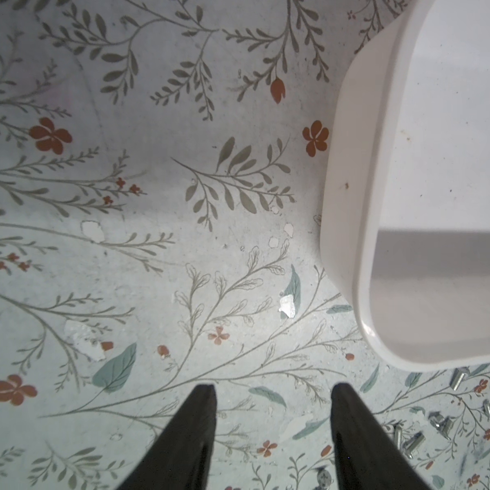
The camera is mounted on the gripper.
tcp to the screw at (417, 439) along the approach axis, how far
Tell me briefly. The screw at (417, 439): 3.3 inches.
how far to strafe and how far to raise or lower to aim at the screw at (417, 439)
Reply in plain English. 4.9 inches to the right and 6.8 inches down, then it's aligned.
